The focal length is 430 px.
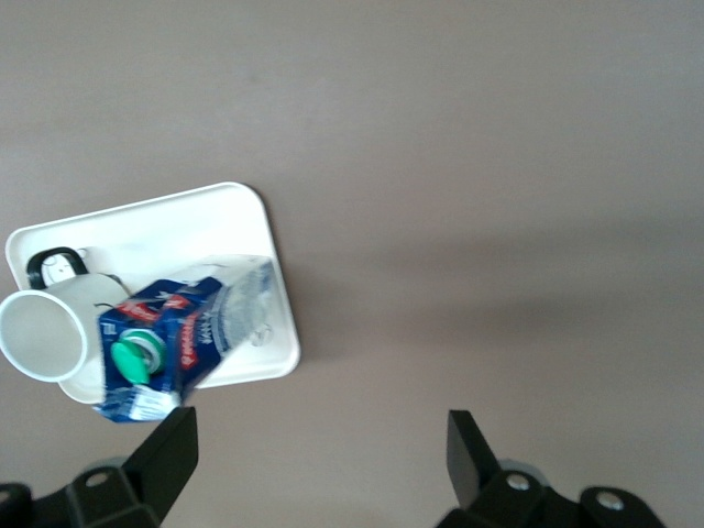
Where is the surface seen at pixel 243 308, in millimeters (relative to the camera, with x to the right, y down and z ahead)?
(-106, 41, 405)

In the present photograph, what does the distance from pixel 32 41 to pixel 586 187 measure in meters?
0.574

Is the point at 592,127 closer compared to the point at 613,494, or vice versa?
the point at 613,494

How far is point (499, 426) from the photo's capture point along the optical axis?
1.592ft

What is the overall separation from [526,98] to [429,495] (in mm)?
461

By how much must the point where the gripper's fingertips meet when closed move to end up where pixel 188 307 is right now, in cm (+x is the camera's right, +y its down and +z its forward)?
(-11.0, -2.9, 14.5)

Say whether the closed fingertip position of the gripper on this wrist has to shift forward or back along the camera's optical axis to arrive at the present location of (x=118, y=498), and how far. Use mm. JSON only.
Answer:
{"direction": "back", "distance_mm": 64}

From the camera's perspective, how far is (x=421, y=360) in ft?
1.557

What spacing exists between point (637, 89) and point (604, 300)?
20.4cm

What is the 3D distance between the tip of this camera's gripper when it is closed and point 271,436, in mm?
396

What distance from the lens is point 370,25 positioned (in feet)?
1.296

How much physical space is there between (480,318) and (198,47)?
39.7 centimetres

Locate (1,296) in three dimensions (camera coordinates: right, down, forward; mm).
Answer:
(-425, 37, 508)

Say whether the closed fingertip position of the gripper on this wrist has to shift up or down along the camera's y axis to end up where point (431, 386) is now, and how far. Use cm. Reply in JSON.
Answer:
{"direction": "down", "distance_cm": 7.7}

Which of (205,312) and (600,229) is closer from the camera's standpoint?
(205,312)

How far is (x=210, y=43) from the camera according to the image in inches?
16.26

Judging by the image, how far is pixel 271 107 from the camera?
42.2 centimetres

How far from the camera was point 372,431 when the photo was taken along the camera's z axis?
0.504 m

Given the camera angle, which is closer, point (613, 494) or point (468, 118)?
point (613, 494)

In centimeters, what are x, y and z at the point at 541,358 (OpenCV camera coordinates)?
(20.3, 10.0, 46.0)

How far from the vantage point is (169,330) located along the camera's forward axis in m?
0.284

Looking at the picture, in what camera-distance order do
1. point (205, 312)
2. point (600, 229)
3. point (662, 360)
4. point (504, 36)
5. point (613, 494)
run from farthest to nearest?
point (662, 360) > point (600, 229) > point (504, 36) > point (205, 312) > point (613, 494)

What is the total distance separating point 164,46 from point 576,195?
432 millimetres

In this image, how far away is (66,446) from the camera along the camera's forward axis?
558 millimetres

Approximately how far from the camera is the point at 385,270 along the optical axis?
453 millimetres

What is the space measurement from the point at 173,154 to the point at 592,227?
434mm

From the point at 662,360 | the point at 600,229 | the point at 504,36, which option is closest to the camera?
the point at 504,36
